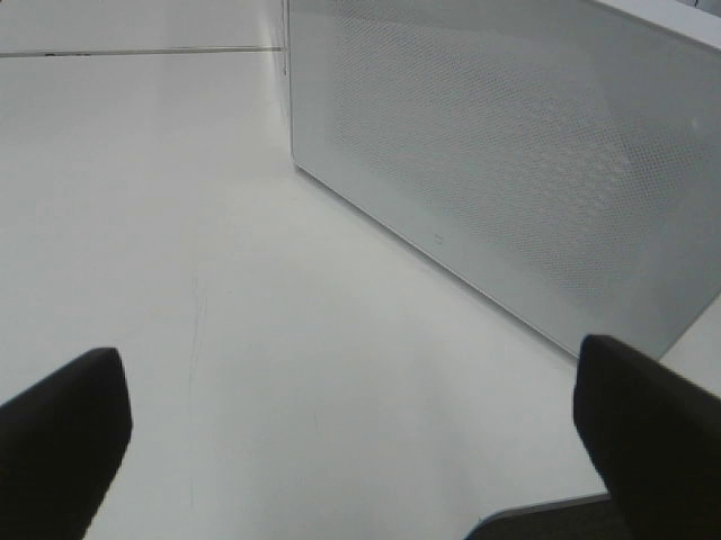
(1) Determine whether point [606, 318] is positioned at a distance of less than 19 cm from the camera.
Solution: No
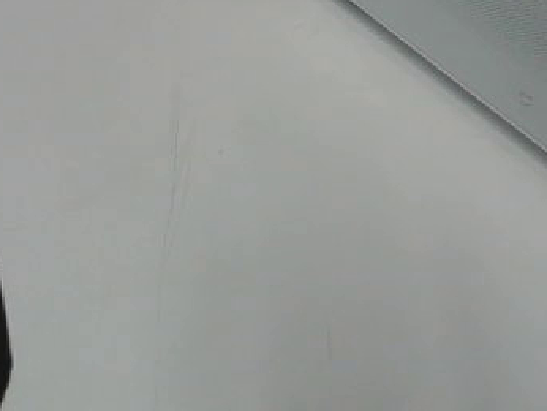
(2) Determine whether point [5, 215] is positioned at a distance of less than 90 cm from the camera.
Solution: Yes
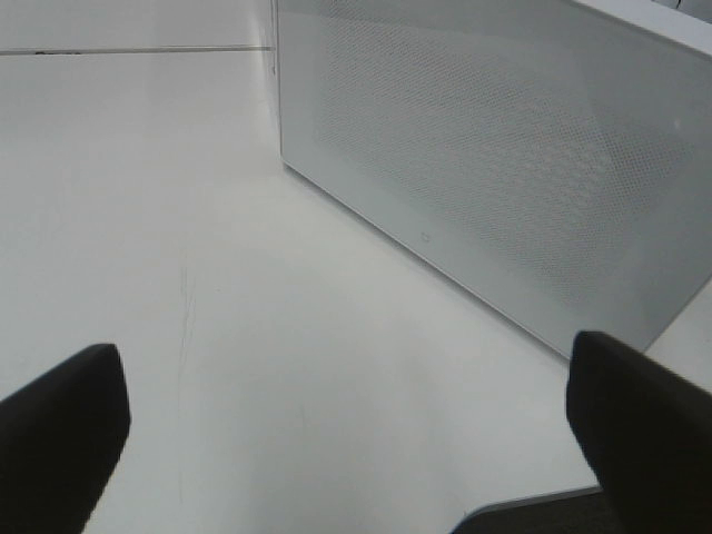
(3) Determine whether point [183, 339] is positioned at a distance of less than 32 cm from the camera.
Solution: No
